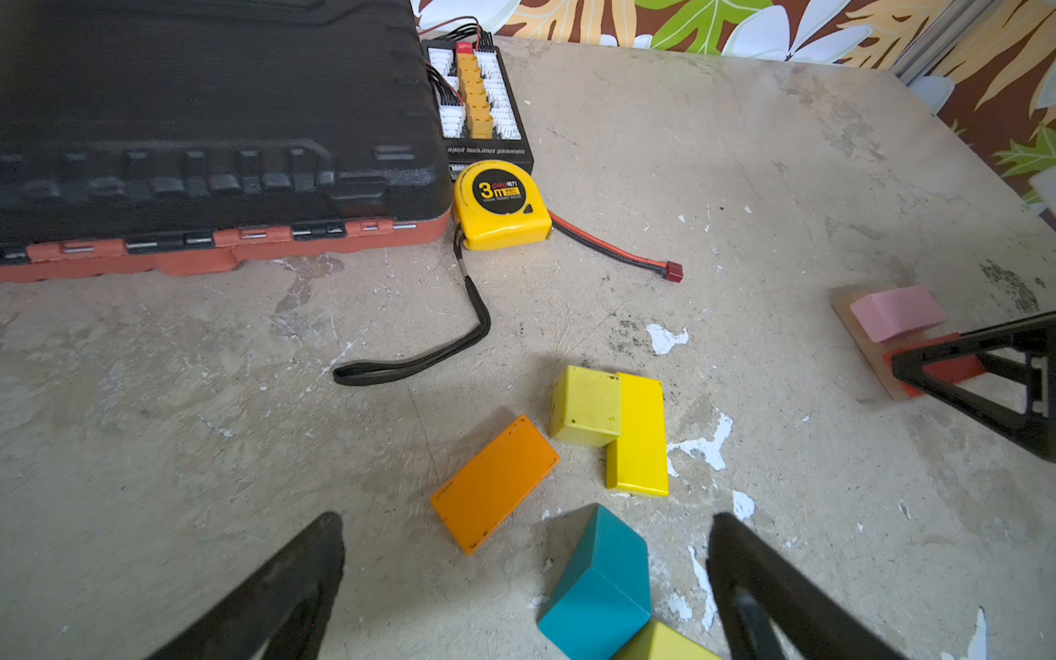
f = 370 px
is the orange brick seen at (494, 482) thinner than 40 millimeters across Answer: Yes.
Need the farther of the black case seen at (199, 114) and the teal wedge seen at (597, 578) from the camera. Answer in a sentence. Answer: Between the black case seen at (199, 114) and the teal wedge seen at (597, 578), the more distant from the lens is the black case.
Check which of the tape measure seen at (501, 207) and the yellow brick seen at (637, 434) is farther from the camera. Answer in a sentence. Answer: Of the tape measure seen at (501, 207) and the yellow brick seen at (637, 434), the camera is farther from the tape measure.
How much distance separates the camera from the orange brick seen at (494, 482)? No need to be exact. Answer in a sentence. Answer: The camera depth at the orange brick seen at (494, 482) is 172 millimeters.
